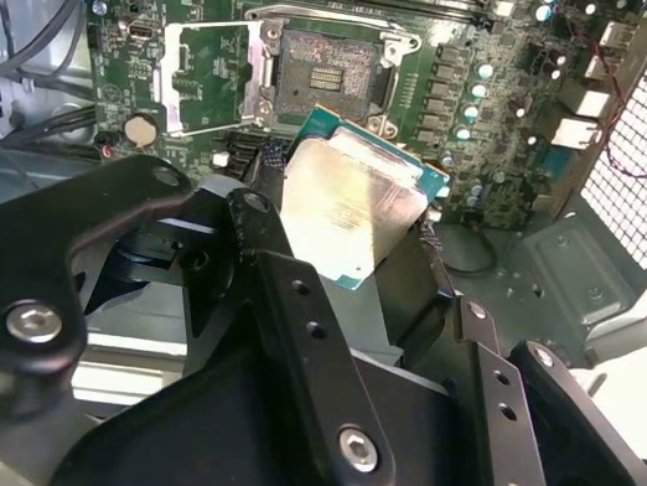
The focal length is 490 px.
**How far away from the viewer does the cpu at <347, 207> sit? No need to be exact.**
14cm

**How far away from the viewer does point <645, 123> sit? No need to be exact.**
26cm

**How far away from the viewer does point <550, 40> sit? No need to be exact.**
28cm

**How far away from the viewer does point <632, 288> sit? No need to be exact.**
25cm

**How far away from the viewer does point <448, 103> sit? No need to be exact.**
31cm

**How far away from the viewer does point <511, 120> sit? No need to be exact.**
31cm

